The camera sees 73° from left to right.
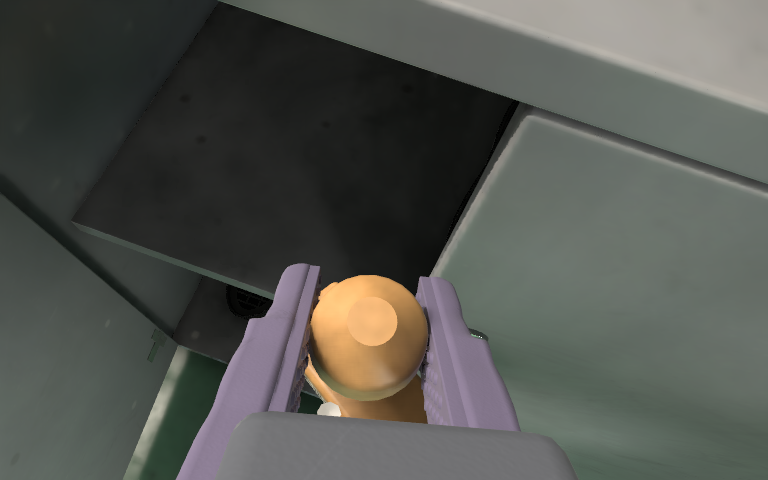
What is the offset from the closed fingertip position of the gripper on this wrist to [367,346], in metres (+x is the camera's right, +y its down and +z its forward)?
(0.001, 0.007, -0.047)

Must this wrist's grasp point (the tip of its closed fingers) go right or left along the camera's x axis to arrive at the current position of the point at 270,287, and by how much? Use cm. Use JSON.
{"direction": "left", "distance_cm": 10.9}

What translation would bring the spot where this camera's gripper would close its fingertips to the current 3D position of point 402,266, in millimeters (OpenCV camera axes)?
(25, 10, 379)

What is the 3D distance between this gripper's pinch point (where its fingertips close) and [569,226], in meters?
0.08

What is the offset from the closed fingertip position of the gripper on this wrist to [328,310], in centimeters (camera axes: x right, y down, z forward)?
(-0.8, 0.0, -3.9)

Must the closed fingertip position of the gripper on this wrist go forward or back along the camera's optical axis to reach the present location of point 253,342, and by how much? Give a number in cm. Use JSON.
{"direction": "back", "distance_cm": 5.1}

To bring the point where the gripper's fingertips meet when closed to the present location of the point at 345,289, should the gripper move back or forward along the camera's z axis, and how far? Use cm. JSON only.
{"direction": "back", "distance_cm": 3.7}

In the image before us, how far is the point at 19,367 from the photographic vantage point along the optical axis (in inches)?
19.15

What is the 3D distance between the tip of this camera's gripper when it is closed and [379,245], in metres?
0.39

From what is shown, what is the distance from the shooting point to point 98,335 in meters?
0.62

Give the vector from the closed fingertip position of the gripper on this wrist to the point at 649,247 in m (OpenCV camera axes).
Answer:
(0.099, -0.015, 0.016)

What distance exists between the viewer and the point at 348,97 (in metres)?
0.63

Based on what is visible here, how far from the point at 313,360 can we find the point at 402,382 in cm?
2.3

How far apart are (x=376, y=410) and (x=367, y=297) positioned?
0.211 ft

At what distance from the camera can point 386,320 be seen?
124 millimetres

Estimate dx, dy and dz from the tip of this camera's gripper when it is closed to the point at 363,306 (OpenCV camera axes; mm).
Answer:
(0, -2, -43)

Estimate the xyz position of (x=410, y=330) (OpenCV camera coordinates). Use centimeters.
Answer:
(0.6, 2.2, 12.7)

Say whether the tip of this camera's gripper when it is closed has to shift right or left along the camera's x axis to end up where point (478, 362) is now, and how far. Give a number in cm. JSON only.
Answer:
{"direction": "right", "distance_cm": 2.7}

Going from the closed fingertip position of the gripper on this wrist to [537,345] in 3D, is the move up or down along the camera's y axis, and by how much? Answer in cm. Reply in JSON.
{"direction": "down", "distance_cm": 4.5}

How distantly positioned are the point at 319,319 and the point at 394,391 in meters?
0.03
